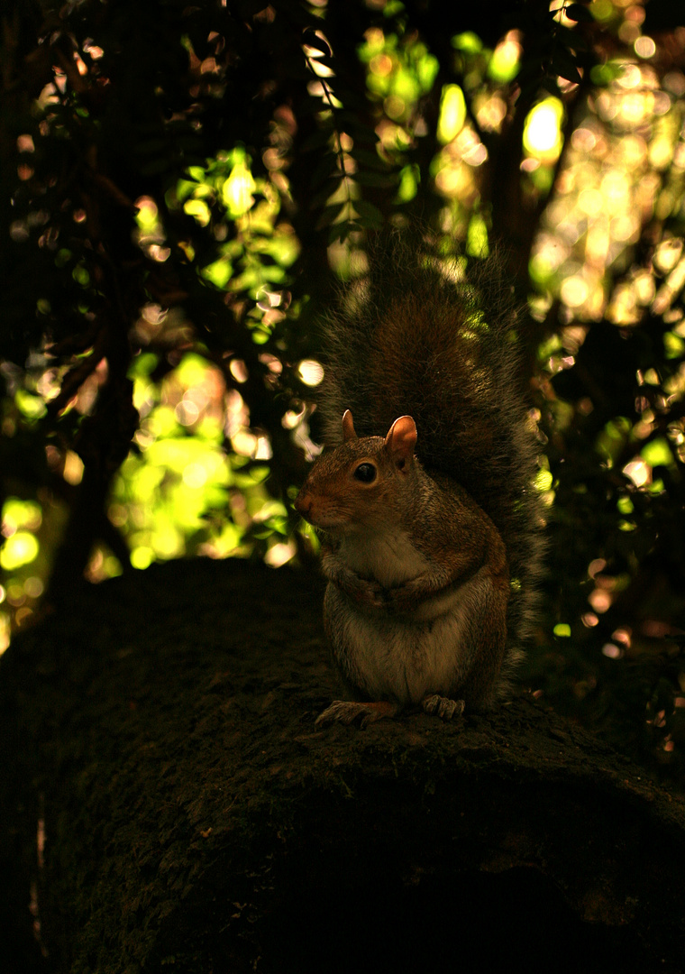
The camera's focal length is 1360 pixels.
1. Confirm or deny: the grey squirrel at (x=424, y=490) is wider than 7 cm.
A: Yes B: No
A: Yes
